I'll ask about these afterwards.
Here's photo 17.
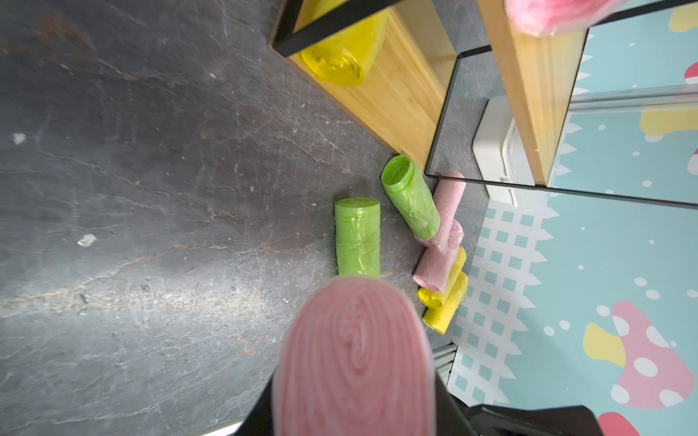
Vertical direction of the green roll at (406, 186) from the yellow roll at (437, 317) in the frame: up
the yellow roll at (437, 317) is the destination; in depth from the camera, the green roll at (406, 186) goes farther
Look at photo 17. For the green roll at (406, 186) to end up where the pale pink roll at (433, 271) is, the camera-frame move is 73 mm right, 130 mm down and 114 mm forward.
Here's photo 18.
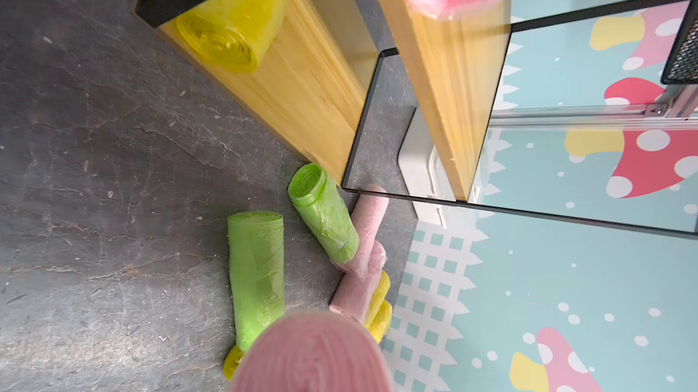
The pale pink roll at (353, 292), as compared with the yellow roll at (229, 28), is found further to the right in the image.
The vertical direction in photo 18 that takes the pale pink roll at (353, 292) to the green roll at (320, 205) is up.
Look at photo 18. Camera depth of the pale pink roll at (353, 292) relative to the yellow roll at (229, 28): farther.
